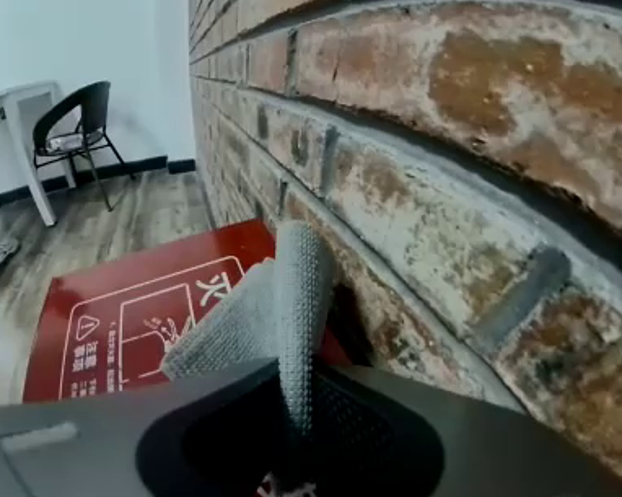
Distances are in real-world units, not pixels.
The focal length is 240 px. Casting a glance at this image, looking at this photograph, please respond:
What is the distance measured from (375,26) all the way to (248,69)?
0.210 metres

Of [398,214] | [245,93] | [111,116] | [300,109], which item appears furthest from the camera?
[111,116]

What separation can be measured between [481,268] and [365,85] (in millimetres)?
89

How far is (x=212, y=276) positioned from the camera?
0.517 ft

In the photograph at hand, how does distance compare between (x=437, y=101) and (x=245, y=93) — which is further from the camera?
(x=245, y=93)

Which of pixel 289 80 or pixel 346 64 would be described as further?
pixel 289 80

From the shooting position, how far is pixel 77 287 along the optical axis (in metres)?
0.140

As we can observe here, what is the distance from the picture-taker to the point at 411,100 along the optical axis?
8.0cm

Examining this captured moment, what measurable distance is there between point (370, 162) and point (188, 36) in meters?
1.696

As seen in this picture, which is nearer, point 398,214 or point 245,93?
point 398,214

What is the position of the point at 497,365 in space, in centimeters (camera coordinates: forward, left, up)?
(7.2, -6.6, -4.2)

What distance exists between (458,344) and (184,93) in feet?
5.819

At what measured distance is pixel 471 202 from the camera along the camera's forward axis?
71mm

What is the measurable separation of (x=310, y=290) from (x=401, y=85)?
0.298ft

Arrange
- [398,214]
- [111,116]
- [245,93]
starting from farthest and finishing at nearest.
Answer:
[111,116], [245,93], [398,214]

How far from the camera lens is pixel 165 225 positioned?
3.538ft

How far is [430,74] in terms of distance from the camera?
0.228ft

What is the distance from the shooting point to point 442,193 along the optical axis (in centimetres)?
8.0

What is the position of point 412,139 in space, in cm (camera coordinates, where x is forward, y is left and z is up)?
(8.6, -3.9, 4.1)

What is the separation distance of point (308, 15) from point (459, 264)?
162 mm

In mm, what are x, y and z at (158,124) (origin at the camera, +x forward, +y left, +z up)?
(1374, 1020, 829)

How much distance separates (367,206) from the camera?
0.119m

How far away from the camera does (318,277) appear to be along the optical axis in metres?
0.109
